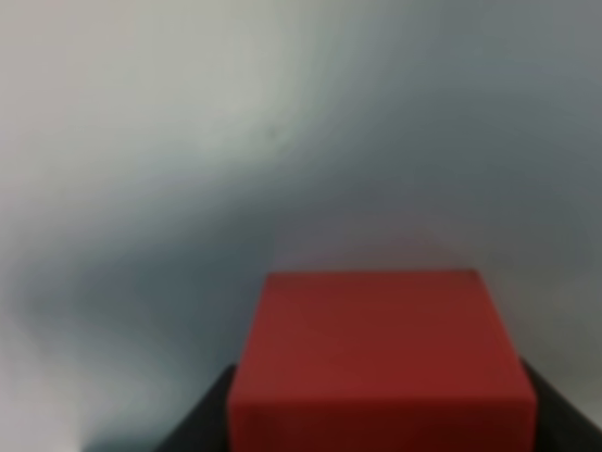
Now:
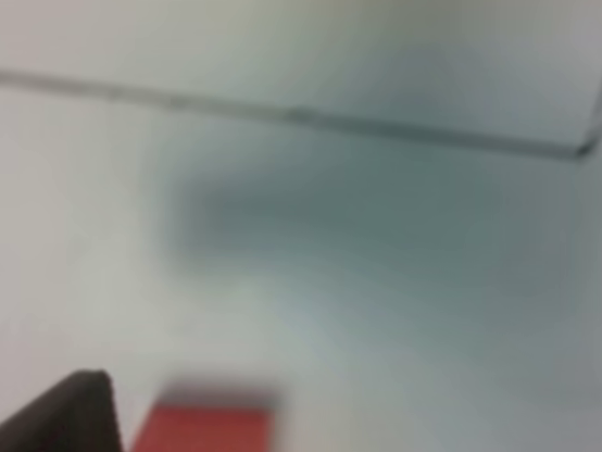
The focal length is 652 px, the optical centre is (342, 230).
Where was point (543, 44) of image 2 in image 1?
out of view
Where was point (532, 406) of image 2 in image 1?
out of view
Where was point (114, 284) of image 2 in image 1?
[128, 65]
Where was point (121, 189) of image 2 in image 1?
out of view
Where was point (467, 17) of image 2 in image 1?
out of view
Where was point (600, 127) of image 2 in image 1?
out of view
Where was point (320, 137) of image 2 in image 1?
out of view
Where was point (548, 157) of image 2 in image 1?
out of view
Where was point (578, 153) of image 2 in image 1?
out of view
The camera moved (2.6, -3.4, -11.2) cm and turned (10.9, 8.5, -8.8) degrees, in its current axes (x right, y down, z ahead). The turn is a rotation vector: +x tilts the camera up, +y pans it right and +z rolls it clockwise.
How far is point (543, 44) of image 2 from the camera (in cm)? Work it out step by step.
Same point in image 1: out of view, so can't triangulate
Depth by eye ≈ 21.0 cm
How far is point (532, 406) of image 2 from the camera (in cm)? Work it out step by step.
Same point in image 1: out of view, so can't triangulate
Depth by eye ≈ 23.8 cm
